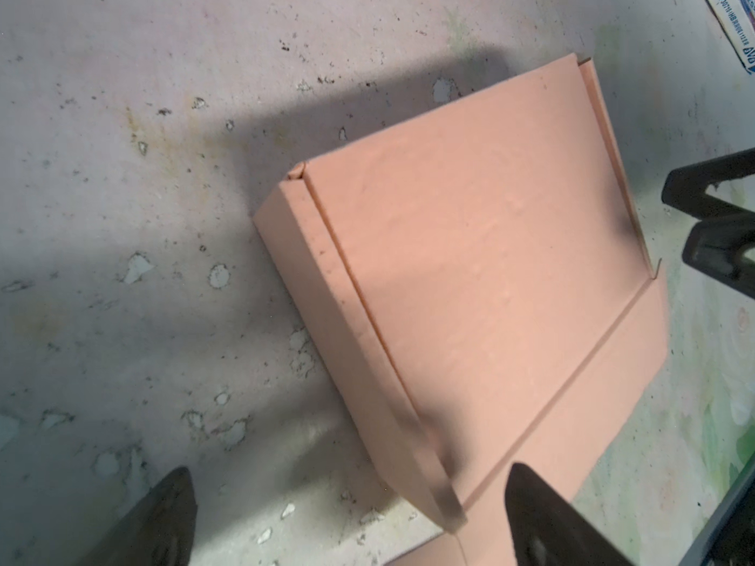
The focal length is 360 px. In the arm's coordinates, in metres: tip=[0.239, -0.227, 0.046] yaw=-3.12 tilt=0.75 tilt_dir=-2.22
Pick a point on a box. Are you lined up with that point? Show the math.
Box: pixel (452, 238)
Where the gripper would land if lowered vertically: (289, 439)
Error right in the image ≈ 0.035 m
Error up in the image ≈ 0.062 m
Image right, in the arm's axes = (cos(yaw), sin(yaw)) = (cos(-3.12), sin(-3.12)) = (-1.000, -0.022)
Image up, in the arm's axes = (-sin(yaw), cos(yaw)) = (0.022, -1.000)
Move = error right · image right + error up · image up = 0.035 · (-1.000, -0.022) + 0.062 · (0.022, -1.000) = (-0.034, -0.063) m
Goal = tip + move = (0.239, -0.227) + (-0.034, -0.063) = (0.205, -0.290) m
Length of the move = √((-0.034)² + (-0.063)²) = 0.072 m
Lined up (within 0.02 m)? 0.072 ≥ 0.02, so no
